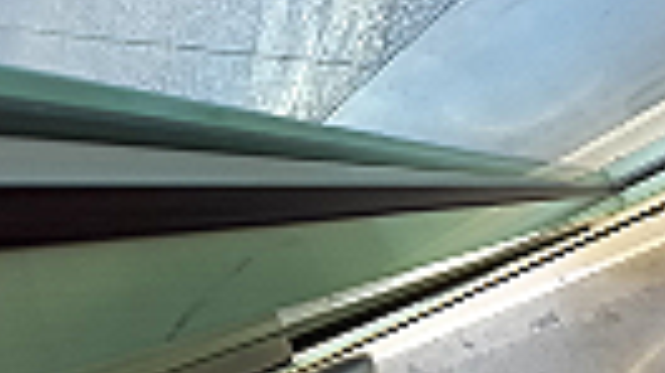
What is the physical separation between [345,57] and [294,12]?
0.172 meters

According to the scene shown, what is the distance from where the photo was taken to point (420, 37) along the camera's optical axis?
103.4cm

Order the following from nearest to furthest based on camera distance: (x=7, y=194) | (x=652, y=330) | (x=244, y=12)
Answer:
(x=7, y=194), (x=652, y=330), (x=244, y=12)

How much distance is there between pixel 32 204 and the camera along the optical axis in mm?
120

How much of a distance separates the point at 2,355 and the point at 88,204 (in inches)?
1.64

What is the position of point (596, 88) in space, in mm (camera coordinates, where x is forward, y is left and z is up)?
(867, -516, 192)

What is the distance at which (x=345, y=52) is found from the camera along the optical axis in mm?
1140

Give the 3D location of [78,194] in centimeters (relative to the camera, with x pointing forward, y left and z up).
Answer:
(12.8, 6.8, -0.2)

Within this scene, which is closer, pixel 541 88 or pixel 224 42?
pixel 541 88

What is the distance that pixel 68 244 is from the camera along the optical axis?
0.127m

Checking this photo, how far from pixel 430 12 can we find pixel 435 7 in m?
0.015

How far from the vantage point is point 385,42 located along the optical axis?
107.9 cm

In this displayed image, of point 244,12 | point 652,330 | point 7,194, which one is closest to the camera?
point 7,194

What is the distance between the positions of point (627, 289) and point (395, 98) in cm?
66.5

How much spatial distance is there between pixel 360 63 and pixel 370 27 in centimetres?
8.8

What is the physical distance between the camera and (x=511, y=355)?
102.2 cm

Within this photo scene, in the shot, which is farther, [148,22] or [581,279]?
[148,22]

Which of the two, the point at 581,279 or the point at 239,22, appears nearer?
the point at 581,279

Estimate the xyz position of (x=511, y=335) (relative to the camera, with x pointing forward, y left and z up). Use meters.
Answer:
(1.026, -0.418, -0.348)

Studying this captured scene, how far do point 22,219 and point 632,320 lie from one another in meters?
1.051

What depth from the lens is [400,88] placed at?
110.9 centimetres

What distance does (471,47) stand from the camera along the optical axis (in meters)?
0.981

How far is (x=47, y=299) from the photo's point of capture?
0.411 ft
